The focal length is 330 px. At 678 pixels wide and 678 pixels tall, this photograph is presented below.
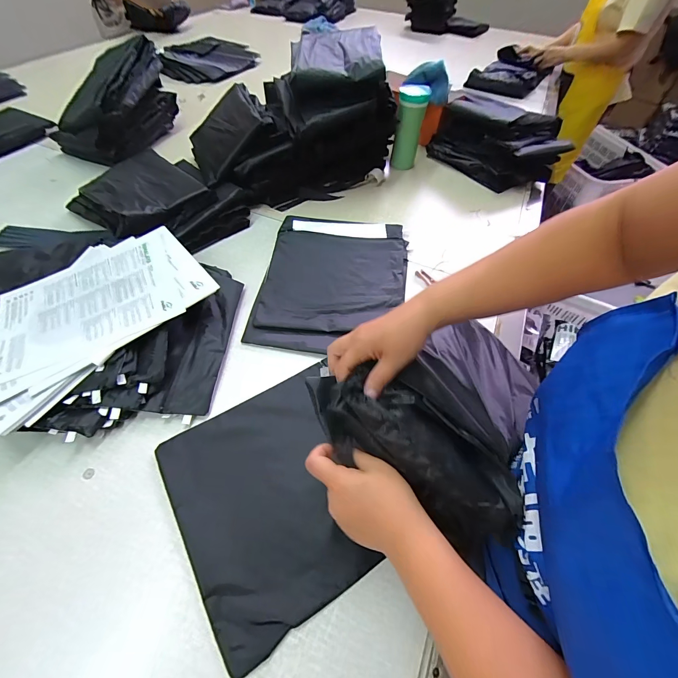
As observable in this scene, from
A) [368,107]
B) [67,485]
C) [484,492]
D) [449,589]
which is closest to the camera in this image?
[449,589]

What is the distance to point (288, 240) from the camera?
0.71m

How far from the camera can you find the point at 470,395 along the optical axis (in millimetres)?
389

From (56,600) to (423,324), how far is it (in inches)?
20.05

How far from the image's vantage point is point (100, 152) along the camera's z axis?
2.797 feet

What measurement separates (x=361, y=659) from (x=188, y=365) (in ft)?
1.42

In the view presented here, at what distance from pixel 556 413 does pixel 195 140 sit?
980 millimetres

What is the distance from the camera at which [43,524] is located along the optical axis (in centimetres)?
40.3

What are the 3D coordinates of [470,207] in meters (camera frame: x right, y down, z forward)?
(0.352, -0.351, 0.869)

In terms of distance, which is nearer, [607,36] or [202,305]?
[202,305]

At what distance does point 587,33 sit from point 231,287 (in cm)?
220.6

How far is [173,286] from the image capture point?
54.3cm

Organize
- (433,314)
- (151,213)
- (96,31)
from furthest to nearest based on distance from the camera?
1. (96,31)
2. (151,213)
3. (433,314)

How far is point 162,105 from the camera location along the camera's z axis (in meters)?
0.94

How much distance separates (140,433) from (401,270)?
54.2 cm

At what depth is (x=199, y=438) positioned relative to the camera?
1.511ft

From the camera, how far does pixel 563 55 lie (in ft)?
5.63

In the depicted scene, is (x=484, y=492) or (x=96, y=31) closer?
(x=484, y=492)

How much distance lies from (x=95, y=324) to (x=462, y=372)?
55.5cm

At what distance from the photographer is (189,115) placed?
3.752 feet

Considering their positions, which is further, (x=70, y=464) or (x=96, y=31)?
(x=96, y=31)

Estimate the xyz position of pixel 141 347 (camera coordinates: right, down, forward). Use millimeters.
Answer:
(-303, 13, 500)

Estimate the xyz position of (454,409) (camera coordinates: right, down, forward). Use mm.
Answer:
(126, 77, 358)
